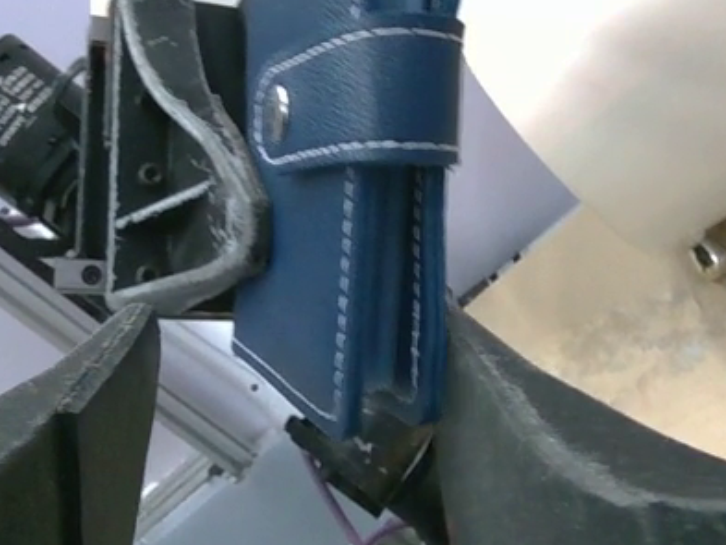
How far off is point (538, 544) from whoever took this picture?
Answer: Approx. 84 mm.
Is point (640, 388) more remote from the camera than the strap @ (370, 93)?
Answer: Yes.
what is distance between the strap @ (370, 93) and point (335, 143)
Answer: Approx. 11 mm.
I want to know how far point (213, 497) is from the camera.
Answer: Approx. 925 mm.
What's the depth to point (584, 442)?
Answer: Approx. 85 mm.
